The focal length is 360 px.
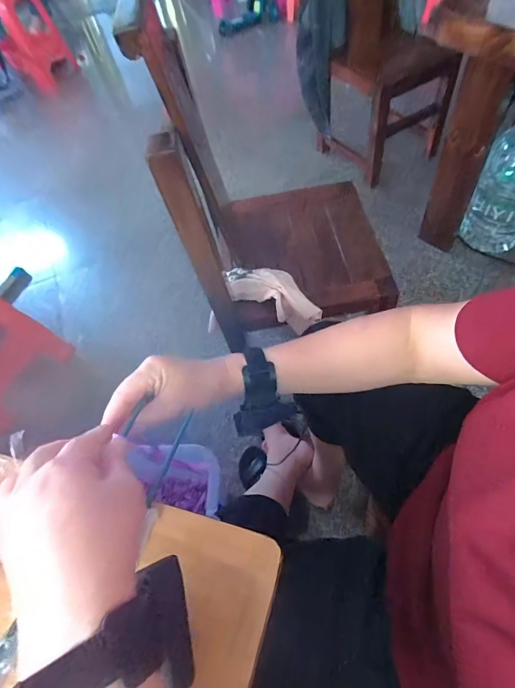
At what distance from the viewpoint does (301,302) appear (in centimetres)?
74.3

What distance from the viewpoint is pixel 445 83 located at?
1.352m

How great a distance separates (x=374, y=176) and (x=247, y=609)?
68.13 inches

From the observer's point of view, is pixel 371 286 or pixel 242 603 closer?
pixel 242 603

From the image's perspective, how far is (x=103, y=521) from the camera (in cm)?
21.9

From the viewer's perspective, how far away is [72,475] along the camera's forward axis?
23.3cm

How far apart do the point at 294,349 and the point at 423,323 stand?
5.60 inches

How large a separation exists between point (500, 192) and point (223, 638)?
4.585ft

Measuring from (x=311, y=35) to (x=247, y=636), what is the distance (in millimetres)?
1683

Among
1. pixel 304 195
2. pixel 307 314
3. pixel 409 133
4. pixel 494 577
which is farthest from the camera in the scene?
pixel 409 133

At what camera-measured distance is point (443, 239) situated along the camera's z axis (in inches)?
57.96

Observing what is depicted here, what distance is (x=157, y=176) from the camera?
51.5 cm

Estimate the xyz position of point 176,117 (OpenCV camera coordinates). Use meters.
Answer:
(-0.113, -0.338, 0.565)

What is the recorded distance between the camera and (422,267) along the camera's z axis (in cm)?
123.5

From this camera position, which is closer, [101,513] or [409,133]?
[101,513]

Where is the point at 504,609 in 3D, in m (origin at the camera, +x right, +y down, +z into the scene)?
(0.152, 0.160, 0.196)

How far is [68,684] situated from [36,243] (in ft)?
7.605

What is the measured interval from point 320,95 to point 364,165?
352 millimetres

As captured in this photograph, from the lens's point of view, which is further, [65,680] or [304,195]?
[304,195]

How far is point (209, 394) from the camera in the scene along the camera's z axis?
379mm

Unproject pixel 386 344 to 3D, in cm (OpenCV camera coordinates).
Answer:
(14.5, 0.1, 37.7)

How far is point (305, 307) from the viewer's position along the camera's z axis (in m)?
0.739

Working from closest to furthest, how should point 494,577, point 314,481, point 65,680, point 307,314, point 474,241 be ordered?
point 65,680 < point 494,577 < point 307,314 < point 314,481 < point 474,241
